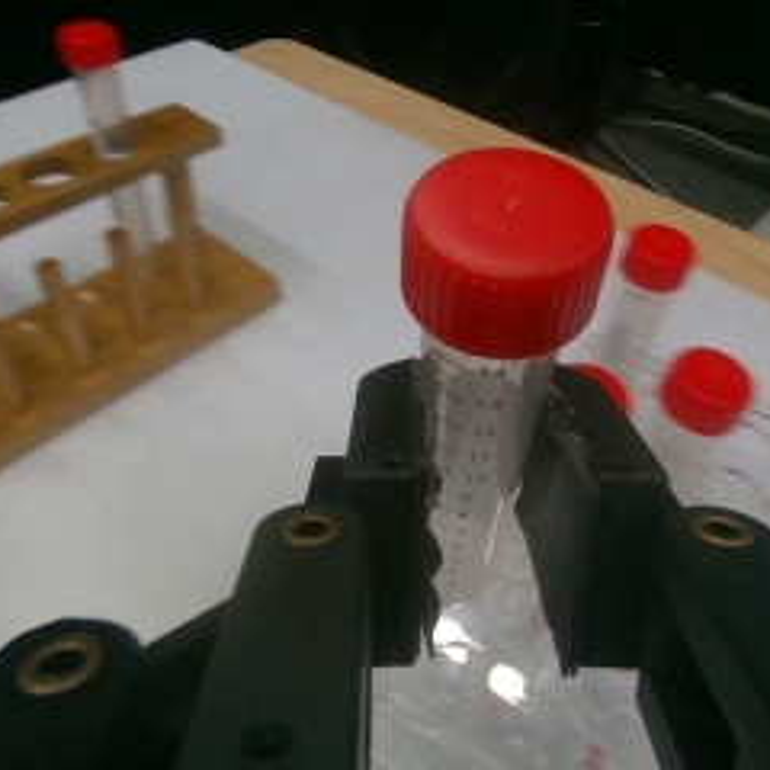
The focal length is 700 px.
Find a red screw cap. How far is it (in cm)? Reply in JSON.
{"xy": [508, 226], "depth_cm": 5.4}
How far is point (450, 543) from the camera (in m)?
0.098
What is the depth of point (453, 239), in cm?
5.3
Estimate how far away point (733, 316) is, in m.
0.386
